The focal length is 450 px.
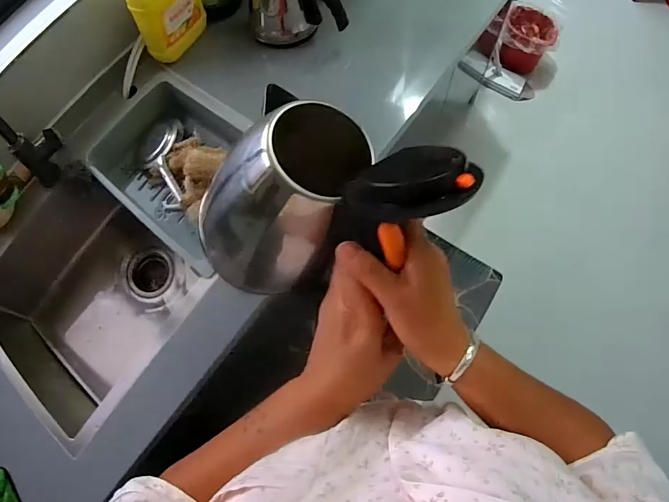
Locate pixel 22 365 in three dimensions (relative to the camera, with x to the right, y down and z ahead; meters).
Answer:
(-0.642, 0.260, 0.740)

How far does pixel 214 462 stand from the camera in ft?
1.122

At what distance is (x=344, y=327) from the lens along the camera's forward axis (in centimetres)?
35.3

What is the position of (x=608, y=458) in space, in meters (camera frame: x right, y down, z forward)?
(0.226, 0.185, 0.297)

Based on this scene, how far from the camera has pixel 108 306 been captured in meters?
0.857

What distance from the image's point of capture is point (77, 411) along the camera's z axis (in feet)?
2.392

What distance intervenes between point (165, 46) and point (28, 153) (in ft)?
1.126

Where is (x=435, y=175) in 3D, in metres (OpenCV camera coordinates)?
(0.065, -0.048, 0.278)

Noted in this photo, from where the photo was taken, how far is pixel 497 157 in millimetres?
1668

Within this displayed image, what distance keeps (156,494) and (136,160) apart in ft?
2.338

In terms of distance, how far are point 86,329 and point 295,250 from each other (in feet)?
2.113

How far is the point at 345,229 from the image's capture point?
340 millimetres

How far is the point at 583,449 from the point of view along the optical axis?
32.1cm

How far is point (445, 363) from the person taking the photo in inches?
13.30

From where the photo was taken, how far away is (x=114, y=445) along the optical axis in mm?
586
